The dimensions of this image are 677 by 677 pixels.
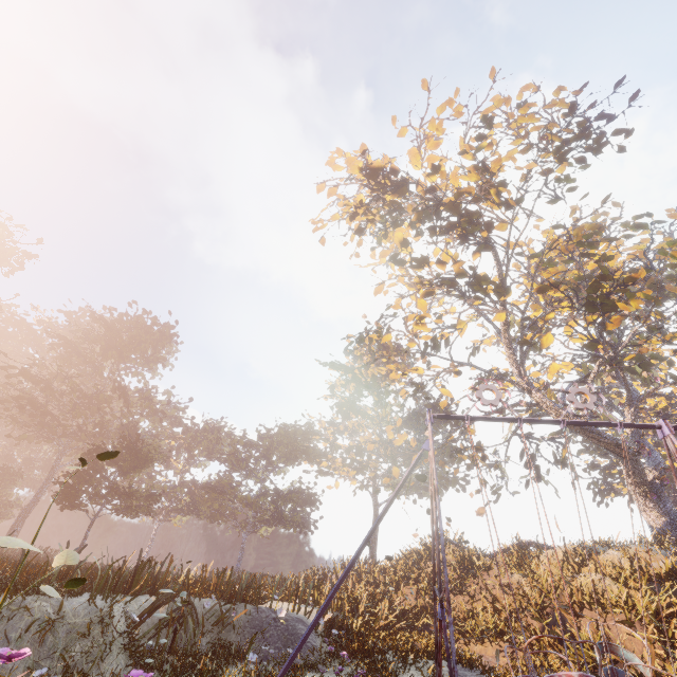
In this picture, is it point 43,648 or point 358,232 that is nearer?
point 43,648

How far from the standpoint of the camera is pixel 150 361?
137 ft

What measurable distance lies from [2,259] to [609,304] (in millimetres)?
66524

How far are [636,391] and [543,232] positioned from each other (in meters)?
14.5

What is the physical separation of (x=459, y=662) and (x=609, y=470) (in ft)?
152

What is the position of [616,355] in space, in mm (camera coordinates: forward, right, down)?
(22516, 18470, 1161)

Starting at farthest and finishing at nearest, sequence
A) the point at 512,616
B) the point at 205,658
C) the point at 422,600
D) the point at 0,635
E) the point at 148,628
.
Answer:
the point at 422,600 → the point at 512,616 → the point at 148,628 → the point at 205,658 → the point at 0,635

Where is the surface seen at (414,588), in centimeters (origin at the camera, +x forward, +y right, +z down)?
(1919, 429, 1418)

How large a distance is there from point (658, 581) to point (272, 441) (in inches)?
1468

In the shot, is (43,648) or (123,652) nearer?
(43,648)

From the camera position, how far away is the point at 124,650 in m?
6.50

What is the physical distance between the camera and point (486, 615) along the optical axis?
15758 mm

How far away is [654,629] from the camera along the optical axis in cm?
1046

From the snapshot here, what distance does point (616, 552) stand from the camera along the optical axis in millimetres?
15477

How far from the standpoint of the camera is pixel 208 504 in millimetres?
40156

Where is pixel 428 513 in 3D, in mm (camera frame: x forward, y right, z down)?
(15180, 4056, 7851)

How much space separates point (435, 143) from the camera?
19172 millimetres

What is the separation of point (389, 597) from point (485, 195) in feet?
76.5

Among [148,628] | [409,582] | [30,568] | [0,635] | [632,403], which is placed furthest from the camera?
[632,403]

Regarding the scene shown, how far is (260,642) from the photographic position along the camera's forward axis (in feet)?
32.8

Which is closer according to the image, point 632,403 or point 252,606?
point 252,606

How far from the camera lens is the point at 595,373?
64.2ft

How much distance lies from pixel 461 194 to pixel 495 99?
6.85 meters
